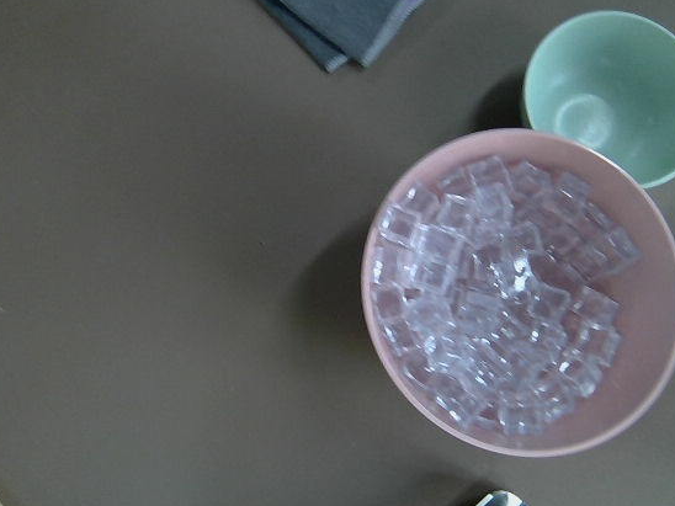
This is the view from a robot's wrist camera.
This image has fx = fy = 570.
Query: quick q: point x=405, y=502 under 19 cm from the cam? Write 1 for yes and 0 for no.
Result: 0
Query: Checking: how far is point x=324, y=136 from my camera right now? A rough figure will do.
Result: 46 cm
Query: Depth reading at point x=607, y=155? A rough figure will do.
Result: 46 cm
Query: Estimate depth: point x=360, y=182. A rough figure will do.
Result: 46 cm
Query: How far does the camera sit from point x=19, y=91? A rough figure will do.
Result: 46 cm
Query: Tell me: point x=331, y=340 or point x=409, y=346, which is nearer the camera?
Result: Point x=409, y=346
